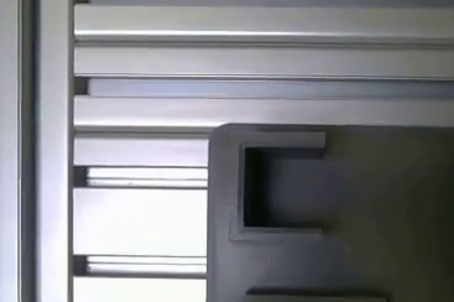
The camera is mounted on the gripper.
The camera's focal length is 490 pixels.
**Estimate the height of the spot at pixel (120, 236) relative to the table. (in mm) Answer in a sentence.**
Its height is 0 millimetres.

